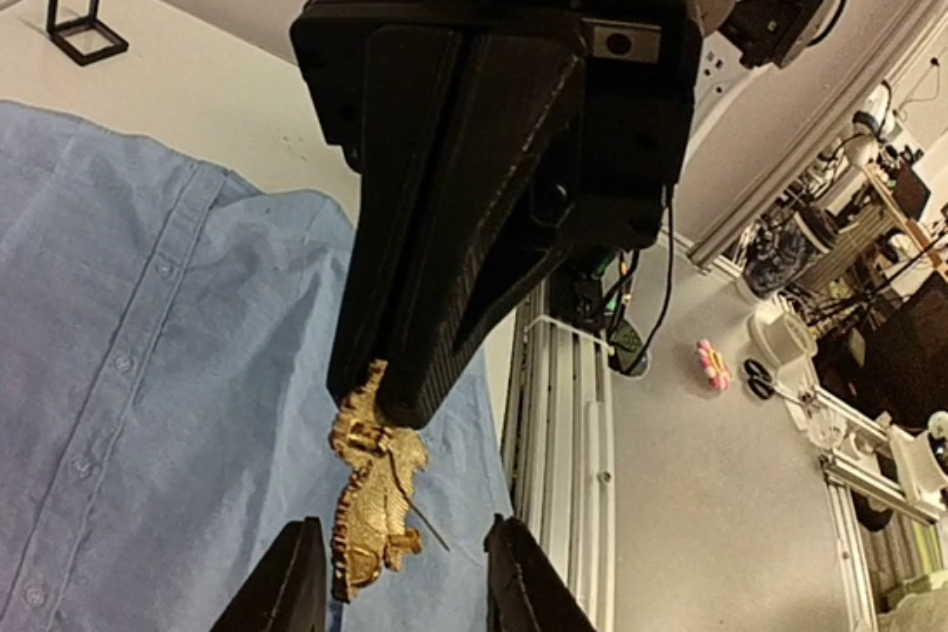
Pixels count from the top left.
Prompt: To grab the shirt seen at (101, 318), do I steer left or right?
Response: Should be left.

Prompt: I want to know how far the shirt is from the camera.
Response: 0.391 metres or so.

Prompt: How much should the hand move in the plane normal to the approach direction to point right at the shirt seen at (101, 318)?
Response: You'd move 0.221 metres left and 0.129 metres down.

